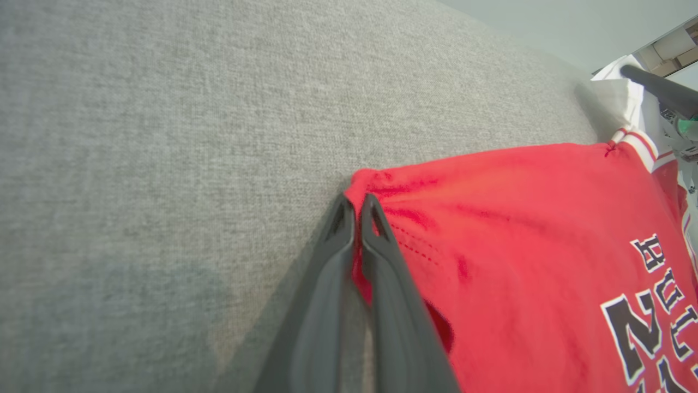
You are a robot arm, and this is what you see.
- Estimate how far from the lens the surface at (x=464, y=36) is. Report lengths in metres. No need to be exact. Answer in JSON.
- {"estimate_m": 0.20}
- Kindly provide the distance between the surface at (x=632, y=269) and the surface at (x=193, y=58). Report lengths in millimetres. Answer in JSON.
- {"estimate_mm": 275}
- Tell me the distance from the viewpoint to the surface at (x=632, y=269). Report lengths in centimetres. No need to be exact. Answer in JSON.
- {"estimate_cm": 17}
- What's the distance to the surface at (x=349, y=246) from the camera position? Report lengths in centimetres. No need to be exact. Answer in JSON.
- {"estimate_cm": 8}
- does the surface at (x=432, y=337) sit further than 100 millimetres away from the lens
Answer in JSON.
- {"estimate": false}
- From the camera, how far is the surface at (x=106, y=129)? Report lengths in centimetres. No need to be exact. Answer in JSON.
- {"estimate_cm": 7}
